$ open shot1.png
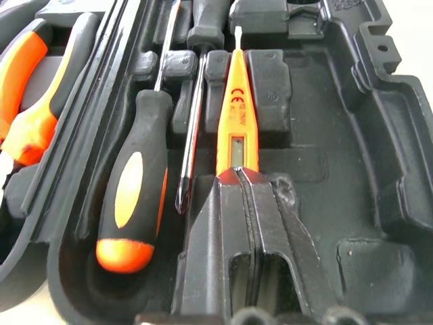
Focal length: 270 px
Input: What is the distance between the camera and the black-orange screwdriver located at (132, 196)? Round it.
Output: 10 cm
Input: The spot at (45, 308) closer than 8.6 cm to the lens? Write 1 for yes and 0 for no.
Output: 0
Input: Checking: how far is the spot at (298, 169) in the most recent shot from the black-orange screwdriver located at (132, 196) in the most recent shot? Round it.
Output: 7 cm
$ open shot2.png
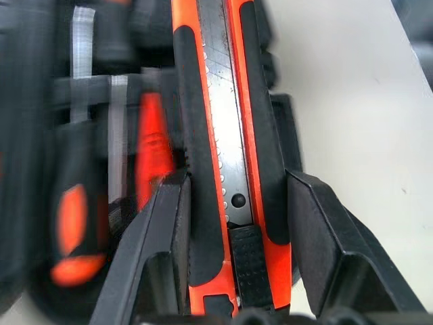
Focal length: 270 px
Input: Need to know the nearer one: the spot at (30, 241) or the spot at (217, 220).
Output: the spot at (217, 220)
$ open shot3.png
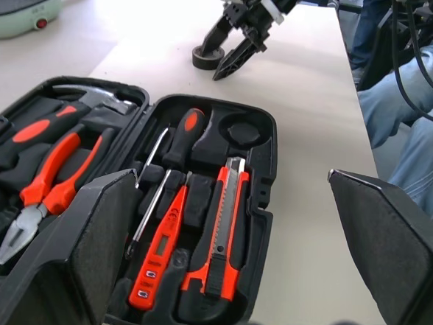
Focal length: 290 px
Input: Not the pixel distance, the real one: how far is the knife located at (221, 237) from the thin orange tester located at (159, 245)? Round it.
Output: 5 cm
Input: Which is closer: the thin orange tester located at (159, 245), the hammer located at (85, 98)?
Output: the thin orange tester
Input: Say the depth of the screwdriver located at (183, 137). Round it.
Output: 30 cm
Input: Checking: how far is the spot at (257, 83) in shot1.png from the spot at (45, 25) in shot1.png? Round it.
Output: 14 cm
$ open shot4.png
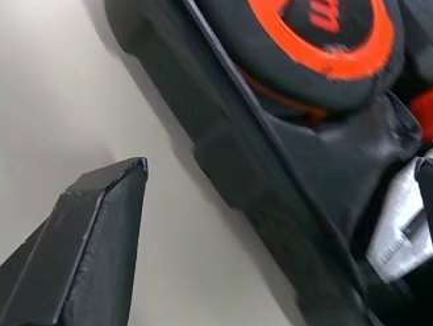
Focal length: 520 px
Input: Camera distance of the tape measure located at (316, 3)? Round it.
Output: 12 cm
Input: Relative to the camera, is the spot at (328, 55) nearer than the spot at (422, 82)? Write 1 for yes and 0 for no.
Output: 1
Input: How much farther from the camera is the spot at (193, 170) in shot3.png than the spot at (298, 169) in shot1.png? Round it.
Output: 16 cm
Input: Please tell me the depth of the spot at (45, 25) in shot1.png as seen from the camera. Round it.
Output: 17 cm
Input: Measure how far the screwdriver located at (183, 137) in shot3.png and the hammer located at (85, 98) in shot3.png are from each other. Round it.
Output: 13 cm
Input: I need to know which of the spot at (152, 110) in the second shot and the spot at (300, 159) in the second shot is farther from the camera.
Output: the spot at (152, 110) in the second shot
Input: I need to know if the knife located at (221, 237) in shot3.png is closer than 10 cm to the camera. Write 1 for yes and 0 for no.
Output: 0
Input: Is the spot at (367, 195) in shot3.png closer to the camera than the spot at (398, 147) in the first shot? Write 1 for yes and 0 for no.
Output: 1
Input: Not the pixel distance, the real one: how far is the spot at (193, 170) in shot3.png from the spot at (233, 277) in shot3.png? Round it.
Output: 12 cm
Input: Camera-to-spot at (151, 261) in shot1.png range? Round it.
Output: 11 cm
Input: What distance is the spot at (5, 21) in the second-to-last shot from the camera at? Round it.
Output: 47 cm
